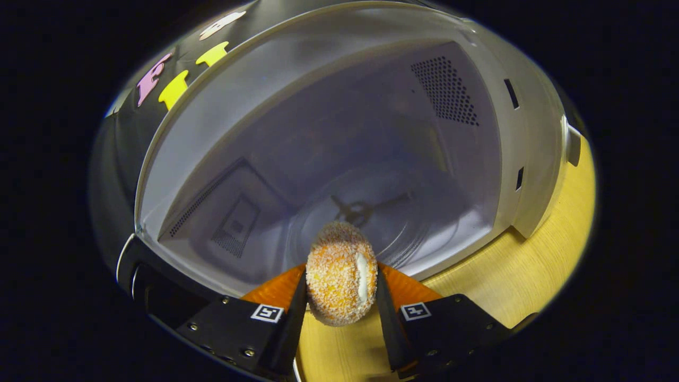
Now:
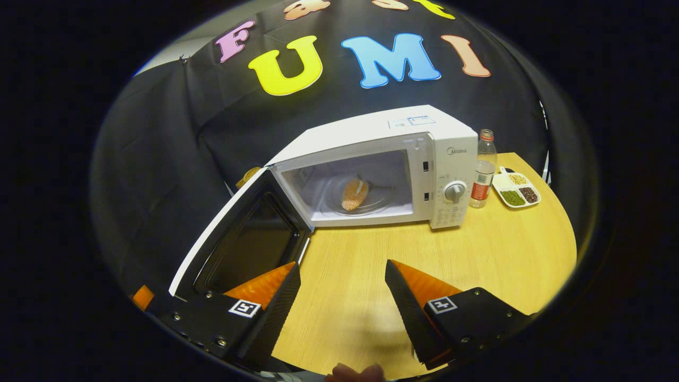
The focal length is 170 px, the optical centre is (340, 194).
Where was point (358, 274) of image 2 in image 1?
out of view
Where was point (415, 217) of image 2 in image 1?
[493, 233]
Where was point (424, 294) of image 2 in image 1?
on the gripper
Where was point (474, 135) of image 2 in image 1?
out of view
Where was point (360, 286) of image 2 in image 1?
out of view
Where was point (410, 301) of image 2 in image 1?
on the gripper
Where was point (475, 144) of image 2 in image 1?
out of view
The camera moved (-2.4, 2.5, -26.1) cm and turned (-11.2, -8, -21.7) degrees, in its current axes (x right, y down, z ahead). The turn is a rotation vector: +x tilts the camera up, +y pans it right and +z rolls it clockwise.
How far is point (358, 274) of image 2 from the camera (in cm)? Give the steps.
Match in image 1: out of view, so can't triangulate
Depth ≈ 32.8 cm
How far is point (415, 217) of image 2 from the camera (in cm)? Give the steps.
Match in image 1: (493, 233)
Lens distortion: too large to triangulate
Depth ≈ 37.1 cm
